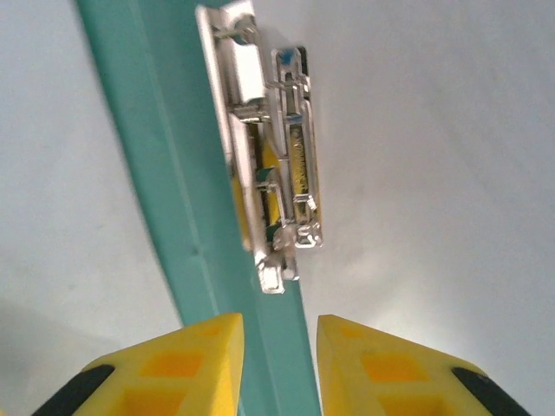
**Quick one: lateral offset from the jaws to the metal clip located at column 269, row 156 (cm)?**
left 0.4

**Along the gripper's pointing direction, would the metal clip located at column 269, row 156 lie beyond a 6 centimeters advance? Reply YES or NO.**
NO

